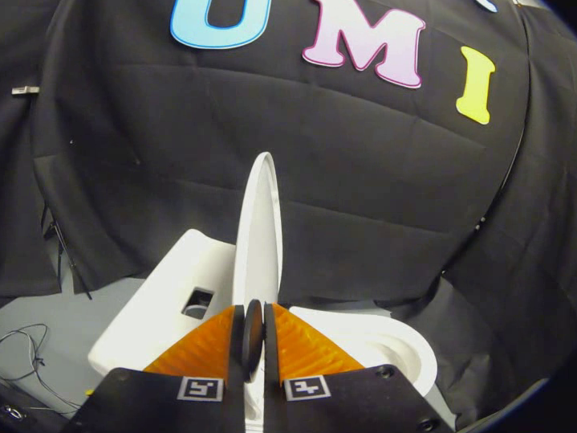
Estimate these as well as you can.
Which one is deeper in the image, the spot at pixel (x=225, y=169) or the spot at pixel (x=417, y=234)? spot at pixel (x=417, y=234)
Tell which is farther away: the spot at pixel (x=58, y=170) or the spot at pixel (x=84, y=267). spot at pixel (x=84, y=267)
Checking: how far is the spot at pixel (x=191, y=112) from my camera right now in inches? 28.2
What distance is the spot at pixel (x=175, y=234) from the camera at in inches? 38.6
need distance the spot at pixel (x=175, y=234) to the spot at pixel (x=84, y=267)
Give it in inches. 21.1
